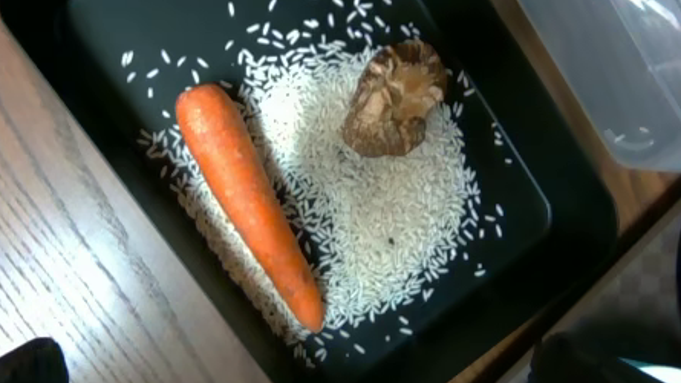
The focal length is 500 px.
Q1. If only the right half of the picture were kept, would the carrot be cropped out?
A1. yes

Q2. Which side of the carrot do I nudge, right or left, so it ends up closer to the middle of the image?
A2. left

